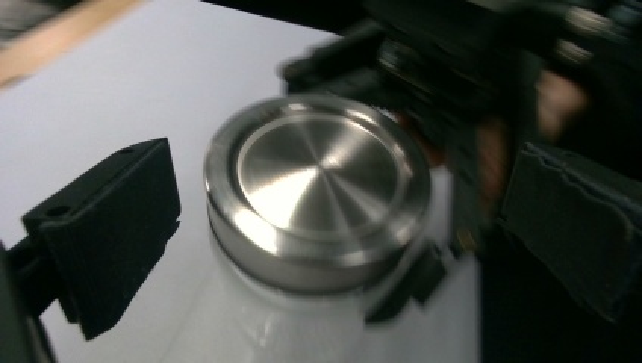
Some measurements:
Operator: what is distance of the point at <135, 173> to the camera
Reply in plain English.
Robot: Relative to the camera, the point at <135, 173> sits at a depth of 6.8 centimetres.
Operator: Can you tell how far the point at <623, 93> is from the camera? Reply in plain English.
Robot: The camera sees the point at <623, 93> at a depth of 19.5 centimetres.
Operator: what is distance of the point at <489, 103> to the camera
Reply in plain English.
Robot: The point at <489, 103> has a depth from the camera of 13.1 centimetres.
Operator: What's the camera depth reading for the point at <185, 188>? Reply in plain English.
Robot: The distance between the lens and the point at <185, 188> is 28.9 centimetres.
